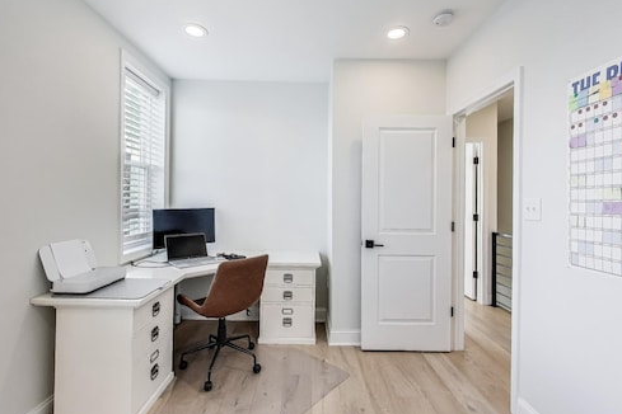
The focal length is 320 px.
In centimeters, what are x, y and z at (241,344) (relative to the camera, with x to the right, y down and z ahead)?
(-62, 122, 282)

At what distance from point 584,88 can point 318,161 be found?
7.61 feet

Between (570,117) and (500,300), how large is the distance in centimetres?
304

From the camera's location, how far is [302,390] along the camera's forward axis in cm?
214

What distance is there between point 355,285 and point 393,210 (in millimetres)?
747

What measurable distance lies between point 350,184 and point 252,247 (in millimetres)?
1305

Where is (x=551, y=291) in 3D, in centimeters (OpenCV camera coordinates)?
(122, 43, 164)

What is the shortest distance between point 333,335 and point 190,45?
2737mm

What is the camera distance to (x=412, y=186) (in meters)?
2.72

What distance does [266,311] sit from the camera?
9.40 feet

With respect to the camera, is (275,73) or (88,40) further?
(275,73)

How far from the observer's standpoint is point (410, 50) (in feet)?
8.86

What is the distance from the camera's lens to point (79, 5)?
6.69 ft

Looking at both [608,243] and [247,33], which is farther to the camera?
[247,33]

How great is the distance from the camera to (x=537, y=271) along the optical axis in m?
1.74

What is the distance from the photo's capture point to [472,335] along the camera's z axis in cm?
308

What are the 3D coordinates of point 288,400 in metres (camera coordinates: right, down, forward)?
(-0.15, 1.24, 2.02)

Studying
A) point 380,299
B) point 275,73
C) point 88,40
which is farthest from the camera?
point 275,73

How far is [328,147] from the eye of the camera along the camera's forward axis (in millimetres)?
3300

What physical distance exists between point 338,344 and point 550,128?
7.28 feet

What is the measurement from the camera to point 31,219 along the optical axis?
1.70 m

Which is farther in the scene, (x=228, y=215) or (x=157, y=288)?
(x=228, y=215)

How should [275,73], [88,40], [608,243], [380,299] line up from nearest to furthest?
[608,243], [88,40], [380,299], [275,73]
